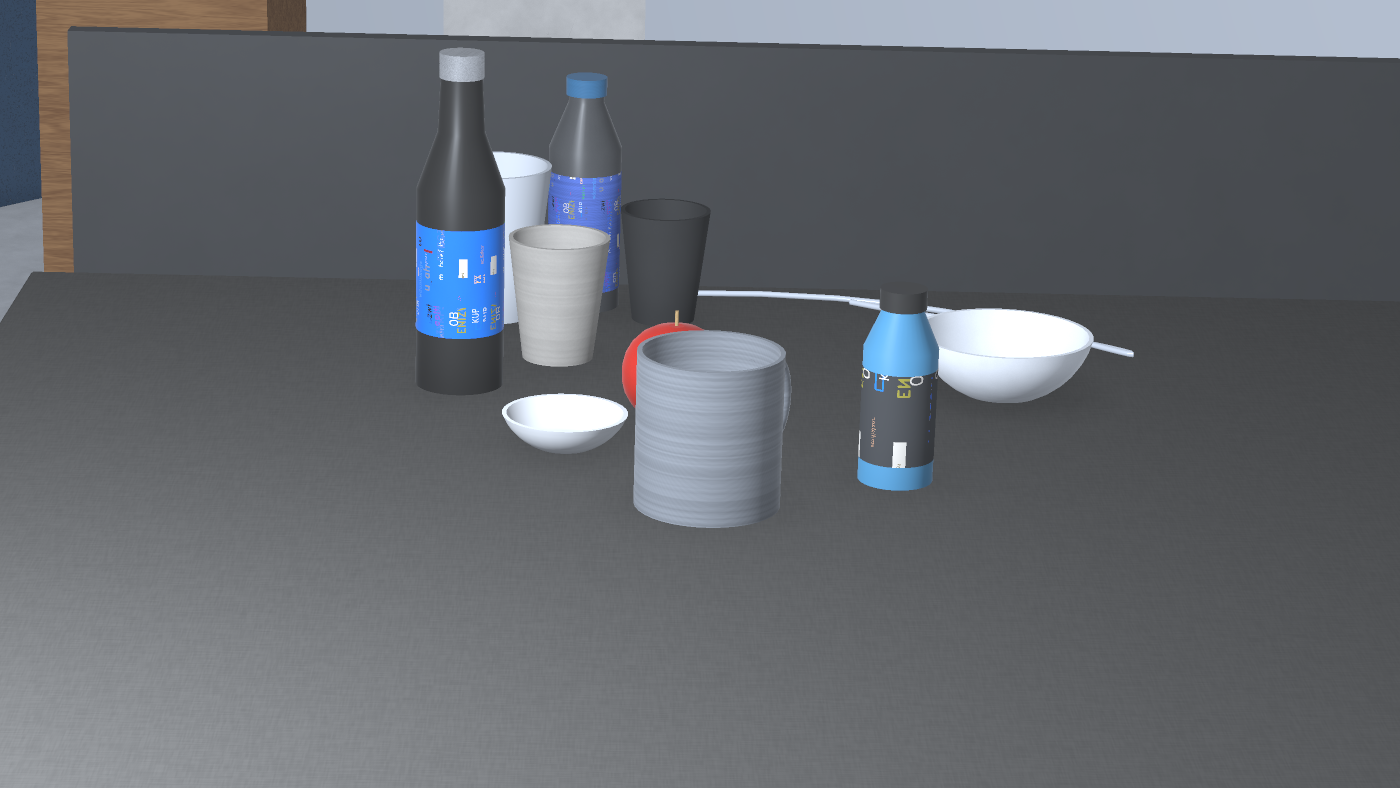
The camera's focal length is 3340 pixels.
the mug at pixel (x=709, y=428) or point (x=1019, y=319) nearer to camera
Use a full sentence. Answer: Of the two, the mug at pixel (x=709, y=428) and point (x=1019, y=319), the one nearest the camera is the mug at pixel (x=709, y=428).
is the camera less than 6 m away from point (x=629, y=187)
Return a boolean. Answer: true
What's the range from the camera to the cup at pixel (x=664, y=257), in m? Use a full sentence. Answer: From the viewpoint of this photo, the cup at pixel (x=664, y=257) is 2.43 m away.
I want to know how far point (x=454, y=344) is from the camera. Answer in m. Tell me briefly. Answer: Measured from the camera, point (x=454, y=344) is 2.26 m away.
please estimate depth for the bottle at pixel (x=460, y=241)
Answer in m. Use a full sentence. Answer: Looking through the camera, the bottle at pixel (x=460, y=241) is about 2.24 m away.
Would point (x=558, y=252) be more than 1 m from the camera in this shot? Return a boolean. Answer: true
Depth reading at point (x=325, y=618), in m? Tell me briefly. Answer: In camera coordinates, point (x=325, y=618) has a depth of 1.87 m.
Along the viewing direction, how far away is point (x=682, y=517), in m? Tell me briefly. Answer: Point (x=682, y=517) lies at roughly 2.03 m from the camera.
